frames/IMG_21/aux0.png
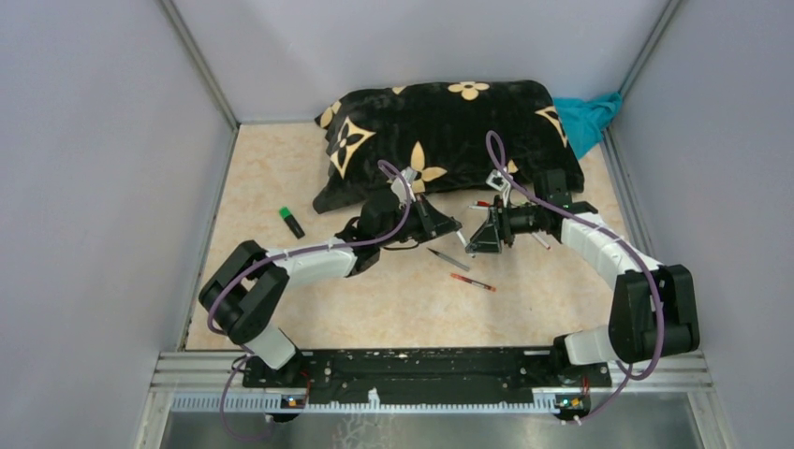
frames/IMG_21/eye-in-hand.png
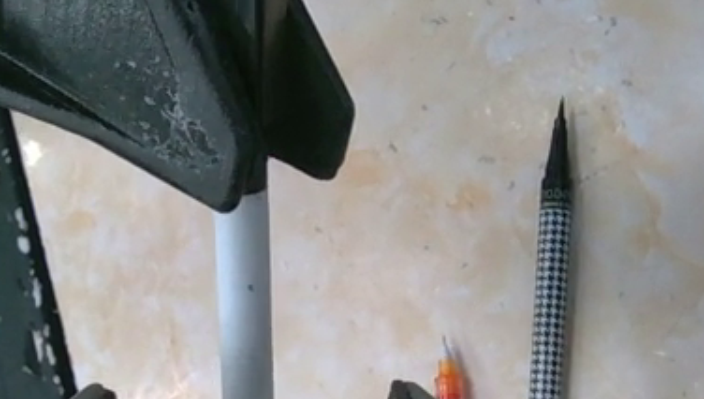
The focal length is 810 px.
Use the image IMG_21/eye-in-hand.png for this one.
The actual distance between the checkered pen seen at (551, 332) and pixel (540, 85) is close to 3.4 inches.
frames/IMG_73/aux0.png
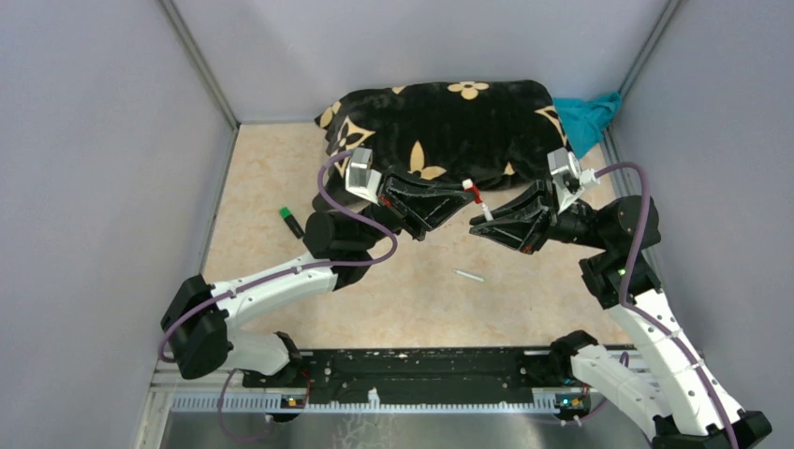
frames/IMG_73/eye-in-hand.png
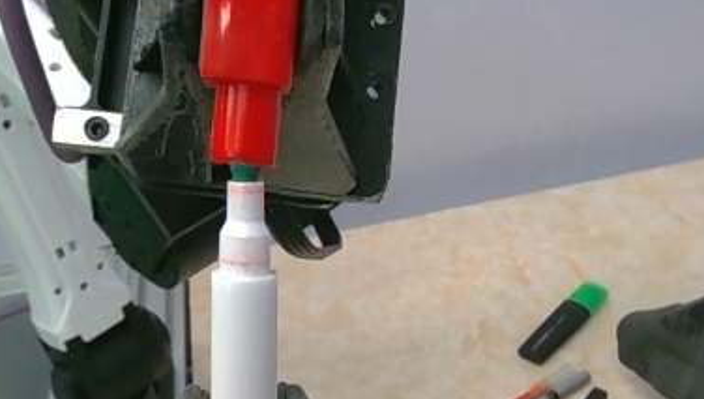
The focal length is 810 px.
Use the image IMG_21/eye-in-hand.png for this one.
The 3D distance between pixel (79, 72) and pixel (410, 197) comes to 7.4 inches.
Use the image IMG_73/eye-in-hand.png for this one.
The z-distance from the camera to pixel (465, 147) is 36.8 inches.
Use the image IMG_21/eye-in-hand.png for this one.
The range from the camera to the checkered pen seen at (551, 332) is 9.9 inches.
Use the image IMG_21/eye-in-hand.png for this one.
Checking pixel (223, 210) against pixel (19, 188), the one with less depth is pixel (223, 210).
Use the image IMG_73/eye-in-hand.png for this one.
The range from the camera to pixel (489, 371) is 27.2 inches.
